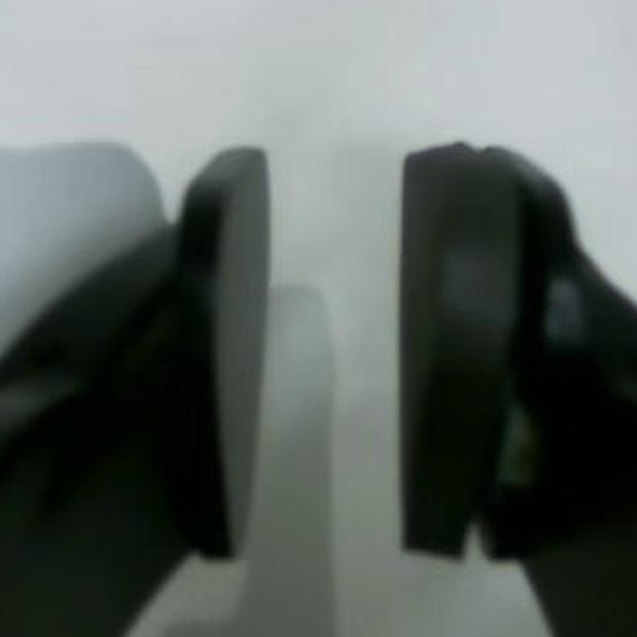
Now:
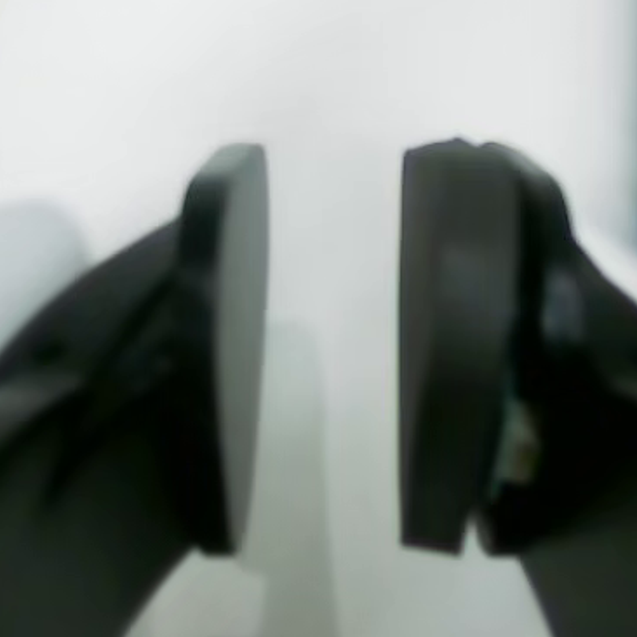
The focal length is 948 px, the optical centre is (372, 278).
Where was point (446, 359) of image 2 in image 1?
on the gripper
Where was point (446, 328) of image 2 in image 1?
on the gripper
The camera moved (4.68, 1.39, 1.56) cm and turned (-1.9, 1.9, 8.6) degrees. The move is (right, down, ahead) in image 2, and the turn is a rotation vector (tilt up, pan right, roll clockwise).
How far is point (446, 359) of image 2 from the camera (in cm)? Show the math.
Match in image 1: it moves with the camera, so can't triangulate
Estimated depth ≈ 8.6 cm
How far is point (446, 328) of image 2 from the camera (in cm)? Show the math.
Match in image 1: it moves with the camera, so can't triangulate
Estimated depth ≈ 8.5 cm
